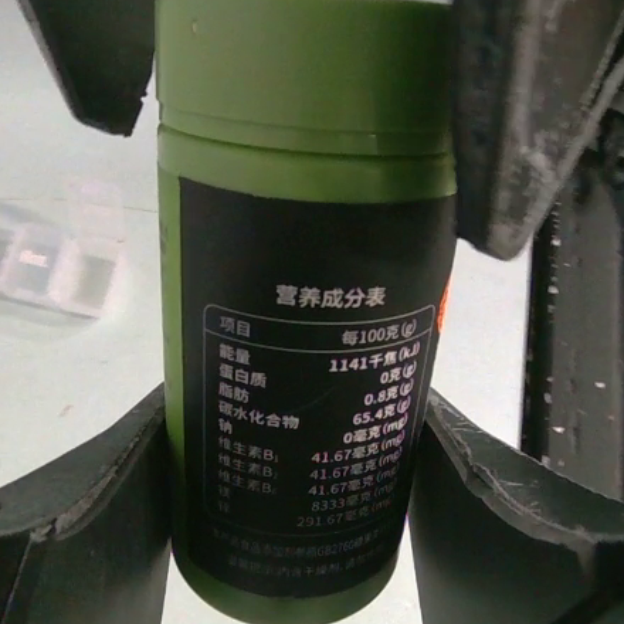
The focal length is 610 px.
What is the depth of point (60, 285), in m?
0.320
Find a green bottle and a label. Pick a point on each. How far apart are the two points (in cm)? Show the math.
Green bottle: at (307, 168), depth ≈ 7.7 cm
Label: at (315, 277), depth ≈ 8.3 cm
Offset across the image ≈ 1.3 cm
Depth offset = 8.3 - 7.7 = 0.6 cm
Total distance = √(offset across the image² + depth offset²) = √(1.3² + 0.6²) = 1.4 cm
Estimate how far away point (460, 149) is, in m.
0.067
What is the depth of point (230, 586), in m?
0.108
